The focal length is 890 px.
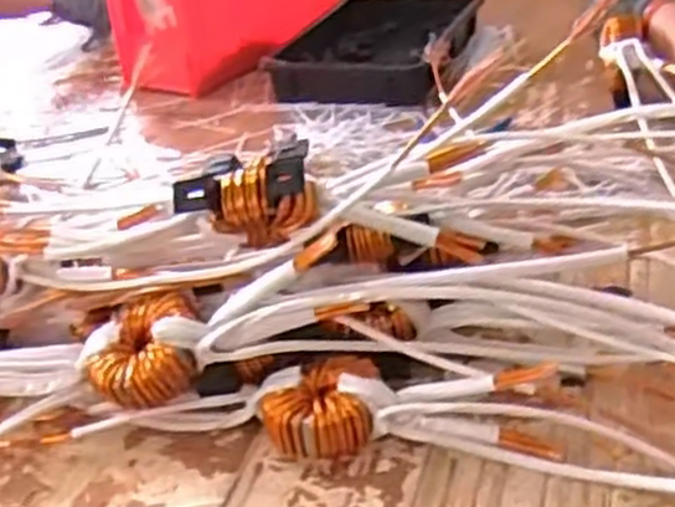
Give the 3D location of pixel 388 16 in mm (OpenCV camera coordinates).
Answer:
(86, -395, 1487)

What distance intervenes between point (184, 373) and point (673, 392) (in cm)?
36.4

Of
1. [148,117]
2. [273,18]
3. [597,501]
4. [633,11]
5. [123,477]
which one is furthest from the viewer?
[273,18]

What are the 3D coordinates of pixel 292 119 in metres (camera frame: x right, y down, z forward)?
(-0.063, -0.184, 1.231)

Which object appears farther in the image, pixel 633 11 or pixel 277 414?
pixel 633 11

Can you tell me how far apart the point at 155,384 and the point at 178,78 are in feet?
2.43

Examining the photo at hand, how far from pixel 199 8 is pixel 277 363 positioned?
2.537 feet

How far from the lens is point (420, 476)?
0.62 metres

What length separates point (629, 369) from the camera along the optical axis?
0.70 meters

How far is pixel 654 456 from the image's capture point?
597mm

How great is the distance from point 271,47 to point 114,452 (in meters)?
0.89

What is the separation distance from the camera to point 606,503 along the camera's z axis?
1.906 feet

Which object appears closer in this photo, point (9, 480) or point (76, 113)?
point (9, 480)

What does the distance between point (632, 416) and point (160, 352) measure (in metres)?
0.34

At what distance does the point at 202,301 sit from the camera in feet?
2.37

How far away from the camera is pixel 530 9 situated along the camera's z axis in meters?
1.60

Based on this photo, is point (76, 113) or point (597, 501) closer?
point (597, 501)

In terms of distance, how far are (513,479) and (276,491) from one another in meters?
0.17

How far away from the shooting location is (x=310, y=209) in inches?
26.84

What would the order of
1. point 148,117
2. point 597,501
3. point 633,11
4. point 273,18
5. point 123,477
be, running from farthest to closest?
1. point 273,18
2. point 148,117
3. point 633,11
4. point 123,477
5. point 597,501

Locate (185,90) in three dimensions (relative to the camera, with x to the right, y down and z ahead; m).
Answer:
(-0.222, -0.238, 1.305)

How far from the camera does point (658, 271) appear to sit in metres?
0.79

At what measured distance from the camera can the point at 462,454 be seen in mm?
639
